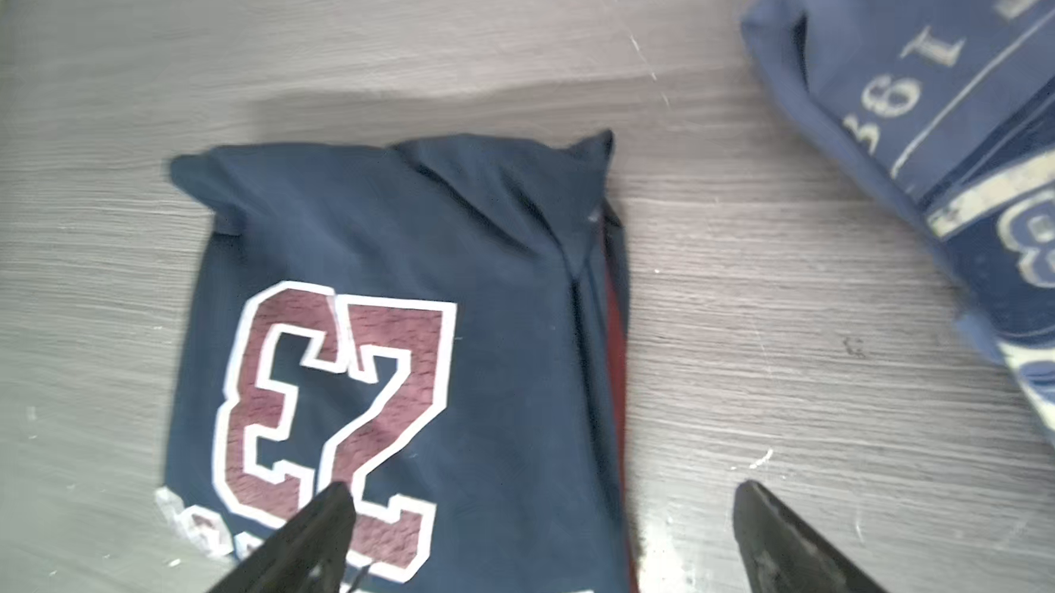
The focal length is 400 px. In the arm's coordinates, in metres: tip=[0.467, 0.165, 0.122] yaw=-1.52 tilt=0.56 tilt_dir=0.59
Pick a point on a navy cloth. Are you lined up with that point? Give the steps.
Navy cloth: pixel (446, 247)
Where the gripper would land: (612, 388)
Offset right in the picture ~ -0.076 m
Offset up in the picture ~ 0.061 m
Picture right, in the arm's axes = (cos(yaw), sin(yaw)) = (cos(-1.52), sin(-1.52)) = (0.051, -0.999)
Picture up, in the arm's axes = (-sin(yaw), cos(yaw)) = (0.999, 0.051)
Move = offset right * picture right + offset up * picture up = -0.076 * (0.051, -0.999) + 0.061 * (0.999, 0.051) = (0.057, 0.079) m
New position = tip + move = (0.467, 0.165) + (0.057, 0.079) = (0.524, 0.244) m
Length of the move = sqrt(0.057**2 + 0.079**2) = 0.097 m
Lined up (within 0.02 m)? 0.097 >= 0.02, so no
